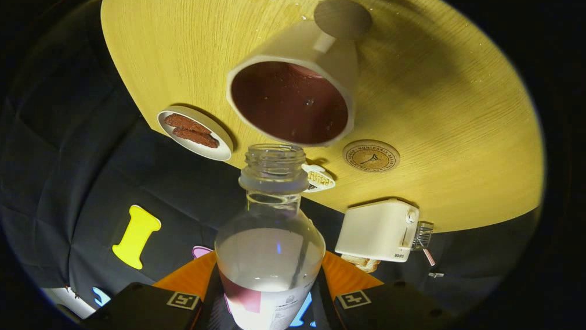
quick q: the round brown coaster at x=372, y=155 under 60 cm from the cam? yes
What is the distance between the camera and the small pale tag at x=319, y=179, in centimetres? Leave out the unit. 41.5
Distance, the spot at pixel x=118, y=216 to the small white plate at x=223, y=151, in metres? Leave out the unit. 0.588
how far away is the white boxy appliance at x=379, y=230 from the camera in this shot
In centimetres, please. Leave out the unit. 37.2
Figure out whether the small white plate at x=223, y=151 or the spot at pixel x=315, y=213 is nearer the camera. small white plate at x=223, y=151
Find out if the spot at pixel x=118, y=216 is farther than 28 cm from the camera yes
